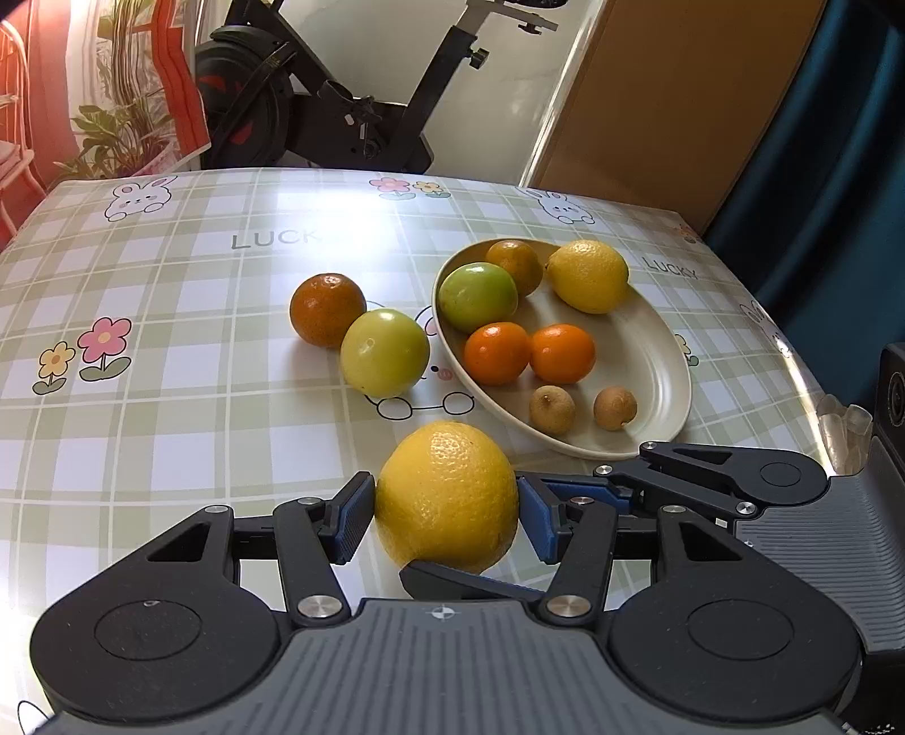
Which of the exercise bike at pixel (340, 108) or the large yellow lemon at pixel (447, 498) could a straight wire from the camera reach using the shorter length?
The large yellow lemon
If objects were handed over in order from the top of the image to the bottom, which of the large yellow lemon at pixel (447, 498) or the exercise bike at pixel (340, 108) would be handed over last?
The large yellow lemon
